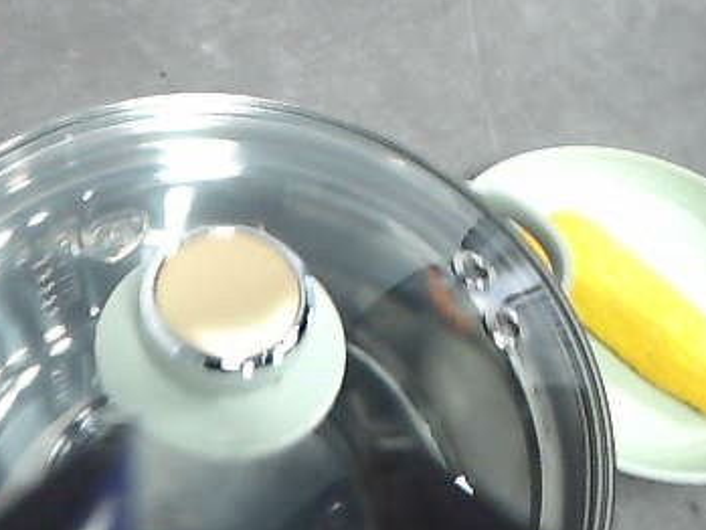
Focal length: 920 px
Need the closer of point 502,96 and point 419,383 to the camera. Answer: Comparing point 502,96 and point 419,383, the smaller distance from the camera belongs to point 419,383.
Which is farther out, point 500,528 or point 601,100? Answer: Between point 500,528 and point 601,100, the one lying at greater depth is point 601,100.
How far are point 419,383 and point 500,528 from each other? Answer: Taking depth into account, point 419,383 and point 500,528 are 26.6cm apart.
